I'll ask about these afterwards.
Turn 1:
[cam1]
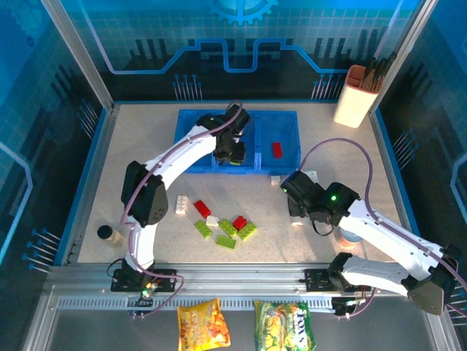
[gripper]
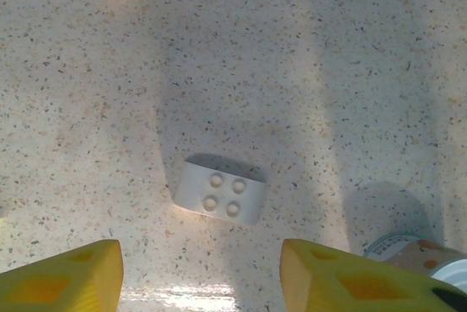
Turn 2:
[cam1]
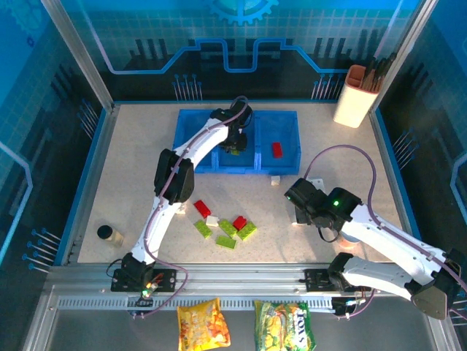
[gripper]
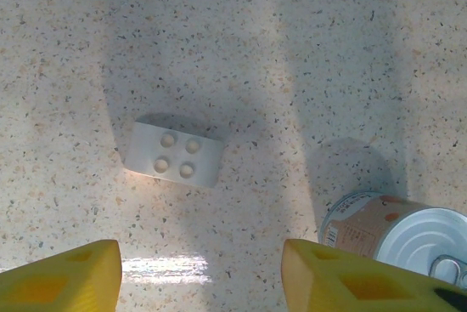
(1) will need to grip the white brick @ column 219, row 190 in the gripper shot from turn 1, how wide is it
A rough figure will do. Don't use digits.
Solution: Three centimetres.
